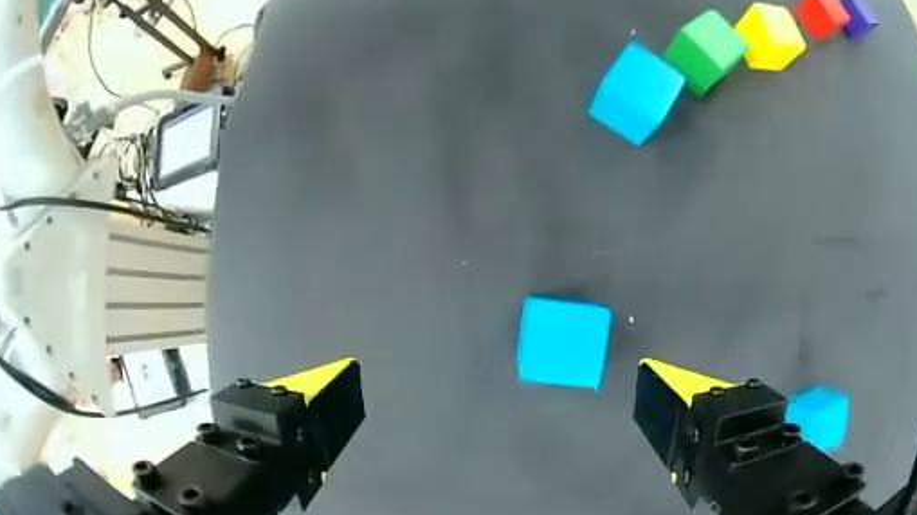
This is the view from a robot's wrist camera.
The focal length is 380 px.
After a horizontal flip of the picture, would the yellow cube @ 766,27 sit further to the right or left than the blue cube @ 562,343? Left.
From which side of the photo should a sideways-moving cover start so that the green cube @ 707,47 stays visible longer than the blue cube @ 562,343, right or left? Left.
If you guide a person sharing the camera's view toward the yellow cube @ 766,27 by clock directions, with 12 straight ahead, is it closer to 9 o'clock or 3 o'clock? 3 o'clock.
